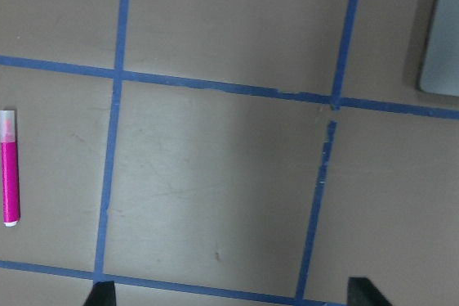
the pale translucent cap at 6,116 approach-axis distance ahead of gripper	0.277m
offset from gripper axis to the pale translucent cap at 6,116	left by 0.233m / up by 0.068m
